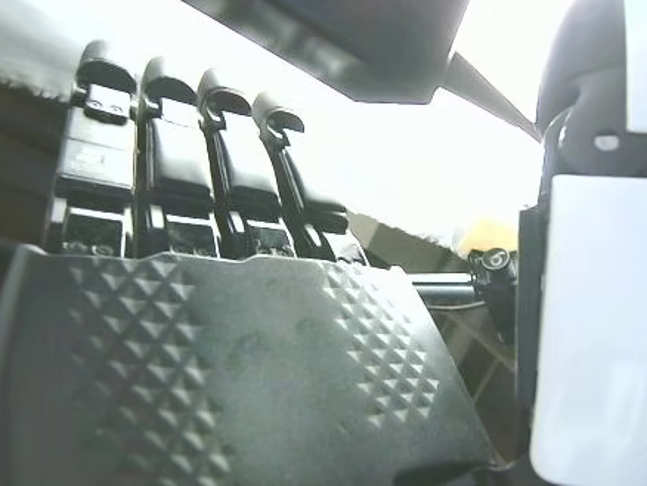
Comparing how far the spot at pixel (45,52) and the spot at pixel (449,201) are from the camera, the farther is the spot at pixel (449,201).
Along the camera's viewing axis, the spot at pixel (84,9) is 391 millimetres out.
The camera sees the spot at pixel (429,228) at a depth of 581 millimetres.
